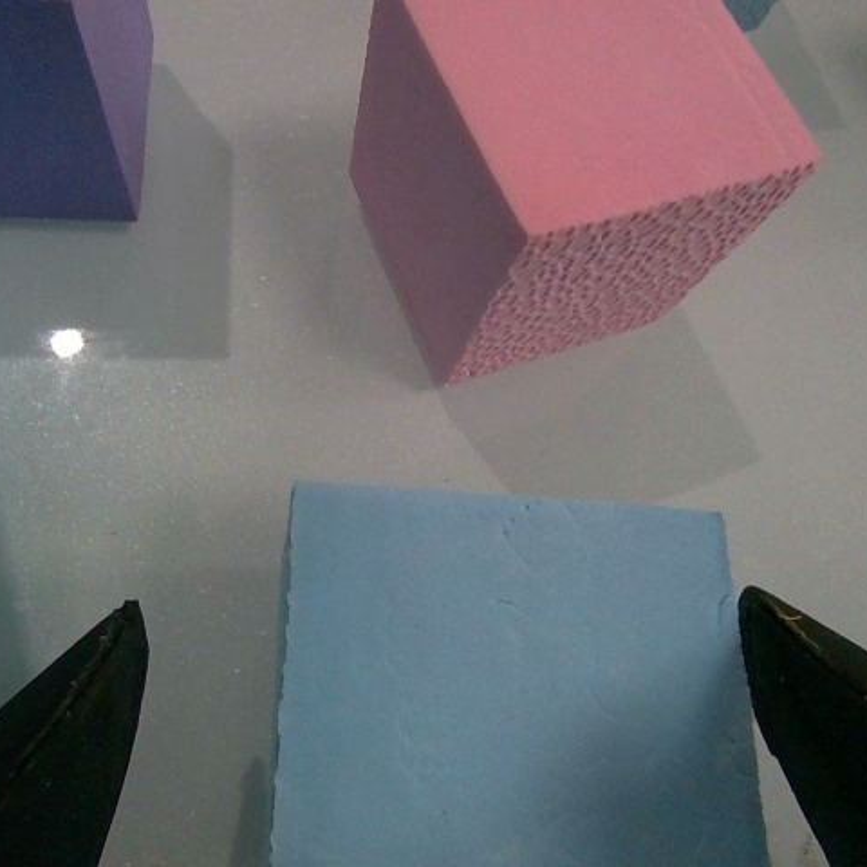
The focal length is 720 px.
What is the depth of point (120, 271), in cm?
17.2
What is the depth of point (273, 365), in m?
0.169
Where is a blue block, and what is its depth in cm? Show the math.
Location: (513, 676)
Edges: (284, 675), (743, 675)
Apparent span = 743 - 284 = 459 px
True span: about 5.8 cm
Depth = focal length * true span / apparent span = 720 * 5.8 / 459 = 9.1 cm
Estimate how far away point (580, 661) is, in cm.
9.0
